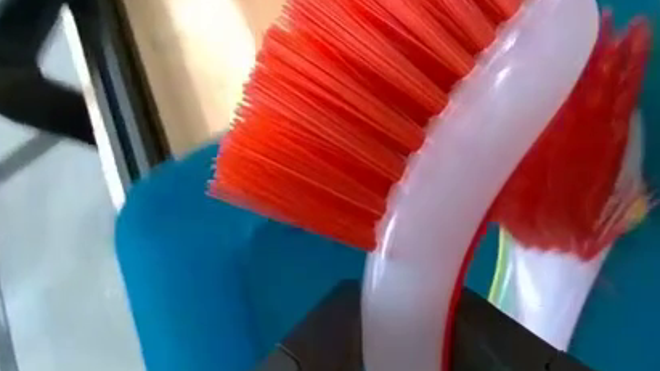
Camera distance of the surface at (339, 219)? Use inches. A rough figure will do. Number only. 3
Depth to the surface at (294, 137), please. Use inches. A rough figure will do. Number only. 3
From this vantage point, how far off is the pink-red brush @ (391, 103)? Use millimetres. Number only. 83
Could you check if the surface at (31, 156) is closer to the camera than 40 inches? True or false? False.
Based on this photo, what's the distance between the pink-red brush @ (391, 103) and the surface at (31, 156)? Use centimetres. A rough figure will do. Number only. 182
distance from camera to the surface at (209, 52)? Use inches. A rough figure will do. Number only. 11
